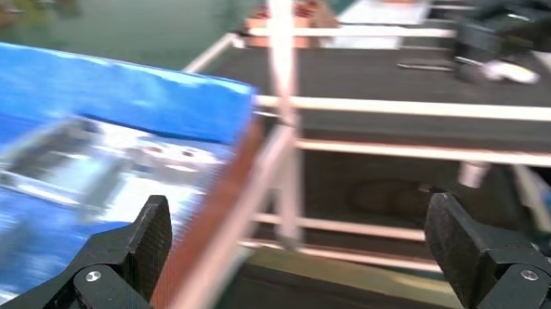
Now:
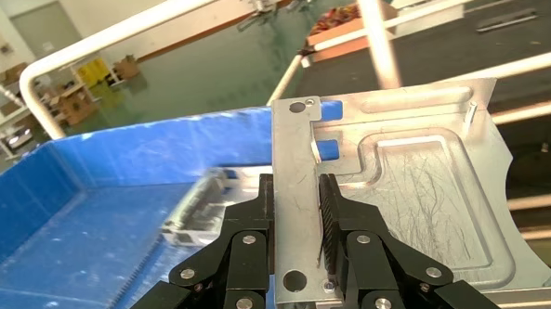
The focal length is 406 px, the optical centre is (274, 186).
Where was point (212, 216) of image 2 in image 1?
[50, 165]
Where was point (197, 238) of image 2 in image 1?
[23, 183]
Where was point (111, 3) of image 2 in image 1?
out of view
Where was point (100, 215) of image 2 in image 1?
out of view
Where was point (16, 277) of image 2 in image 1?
out of view
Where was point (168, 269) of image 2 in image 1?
out of view
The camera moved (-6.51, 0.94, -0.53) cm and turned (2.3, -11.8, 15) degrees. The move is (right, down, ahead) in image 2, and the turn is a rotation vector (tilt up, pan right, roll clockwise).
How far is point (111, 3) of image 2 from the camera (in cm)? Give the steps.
Match in image 1: out of view, so can't triangulate
Estimated depth ≈ 549.6 cm
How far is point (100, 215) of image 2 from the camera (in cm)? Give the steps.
Match in image 1: out of view, so can't triangulate
Estimated depth ≈ 52.0 cm
